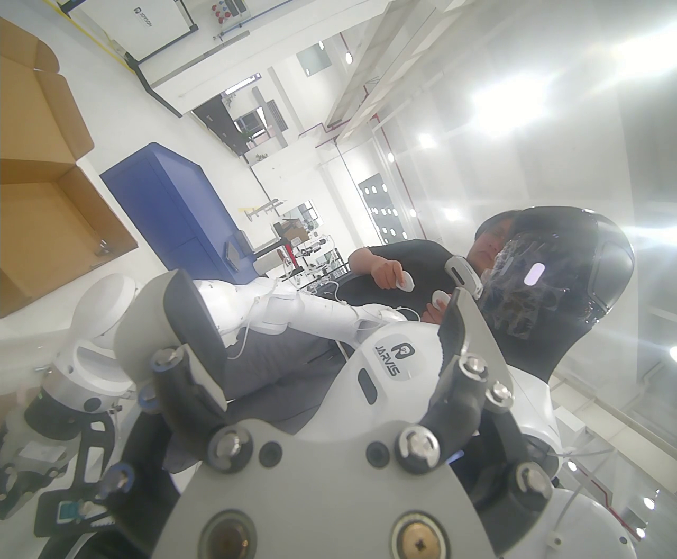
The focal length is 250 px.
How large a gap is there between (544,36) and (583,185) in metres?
1.954

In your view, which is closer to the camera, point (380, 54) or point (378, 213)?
point (380, 54)

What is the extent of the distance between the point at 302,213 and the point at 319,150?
1654 millimetres

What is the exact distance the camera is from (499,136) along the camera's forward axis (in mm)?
3920

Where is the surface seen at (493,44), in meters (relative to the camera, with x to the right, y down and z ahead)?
(2.317, -3.312, 3.267)

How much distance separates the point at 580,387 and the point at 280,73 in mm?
9079

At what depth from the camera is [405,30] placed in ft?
13.613

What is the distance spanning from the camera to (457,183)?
508.6 cm

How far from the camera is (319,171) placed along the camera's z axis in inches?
255.59

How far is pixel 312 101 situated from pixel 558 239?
23.084ft

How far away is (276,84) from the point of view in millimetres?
5601

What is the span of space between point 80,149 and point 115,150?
2.364 meters

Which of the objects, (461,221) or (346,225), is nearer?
(461,221)

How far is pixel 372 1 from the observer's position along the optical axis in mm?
3512

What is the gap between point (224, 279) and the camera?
84.5 centimetres

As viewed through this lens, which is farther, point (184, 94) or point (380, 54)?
point (380, 54)

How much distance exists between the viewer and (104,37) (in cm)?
282.0

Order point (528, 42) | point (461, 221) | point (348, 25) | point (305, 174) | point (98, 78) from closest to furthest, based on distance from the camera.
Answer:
point (98, 78) < point (528, 42) < point (348, 25) < point (461, 221) < point (305, 174)

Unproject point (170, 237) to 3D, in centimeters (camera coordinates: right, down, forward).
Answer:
(-51.5, -13.8, 81.2)

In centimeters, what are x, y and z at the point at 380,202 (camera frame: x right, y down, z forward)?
(140.3, -208.1, 680.2)

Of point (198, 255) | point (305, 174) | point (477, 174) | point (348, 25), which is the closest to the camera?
point (198, 255)

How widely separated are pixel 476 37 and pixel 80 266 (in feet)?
17.355

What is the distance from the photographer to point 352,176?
669.3 cm
